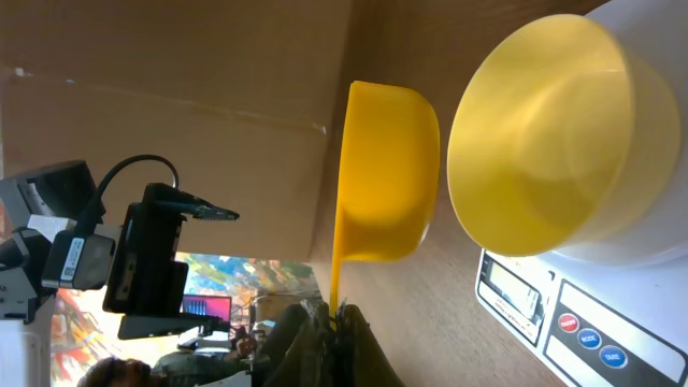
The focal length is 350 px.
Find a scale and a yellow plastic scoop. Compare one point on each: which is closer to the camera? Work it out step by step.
Scale: pixel (596, 315), depth ≈ 19.2 cm
Yellow plastic scoop: pixel (390, 141), depth ≈ 10.9 cm
Compare the depths: 10.9 < 19.2
Closer: yellow plastic scoop
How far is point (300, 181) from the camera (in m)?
1.00
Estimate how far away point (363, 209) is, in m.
0.11
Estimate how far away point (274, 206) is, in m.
1.01
